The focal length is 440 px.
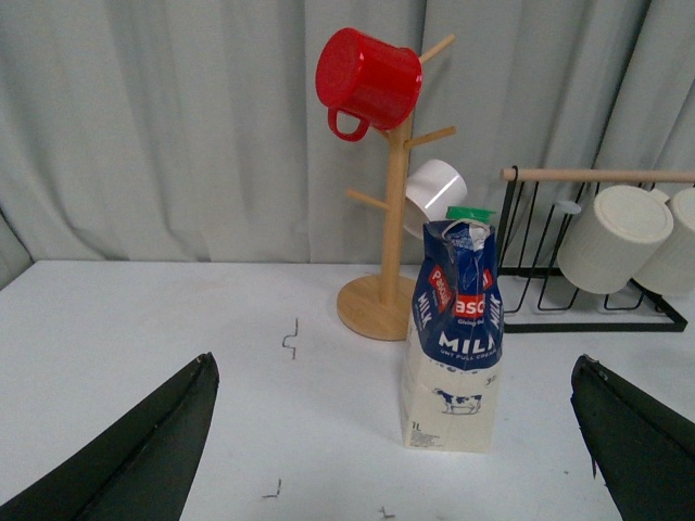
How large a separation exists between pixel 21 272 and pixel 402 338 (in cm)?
54.6

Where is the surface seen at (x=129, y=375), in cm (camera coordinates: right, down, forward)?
(-22.6, 11.2, 44.7)

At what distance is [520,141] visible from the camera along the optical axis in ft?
1.735

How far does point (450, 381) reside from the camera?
0.314 meters

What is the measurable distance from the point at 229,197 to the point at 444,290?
1.134 feet

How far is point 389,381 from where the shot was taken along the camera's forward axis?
0.443 m

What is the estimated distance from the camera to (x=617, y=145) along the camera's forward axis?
1.731ft

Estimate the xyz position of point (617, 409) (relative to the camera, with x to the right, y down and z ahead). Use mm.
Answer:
(53, 28, 84)

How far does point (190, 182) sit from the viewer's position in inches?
21.55

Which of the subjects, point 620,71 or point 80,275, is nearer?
point 620,71

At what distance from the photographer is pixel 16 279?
59.2cm

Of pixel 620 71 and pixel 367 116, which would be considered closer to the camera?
pixel 367 116

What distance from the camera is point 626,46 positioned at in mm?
477

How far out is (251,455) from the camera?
0.368 m

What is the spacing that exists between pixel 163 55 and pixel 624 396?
0.521m

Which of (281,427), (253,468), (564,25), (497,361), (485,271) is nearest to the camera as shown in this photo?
(485,271)

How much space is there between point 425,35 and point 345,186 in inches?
7.39

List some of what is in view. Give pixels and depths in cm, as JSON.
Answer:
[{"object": "rack", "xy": [596, 175], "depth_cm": 47.7}]
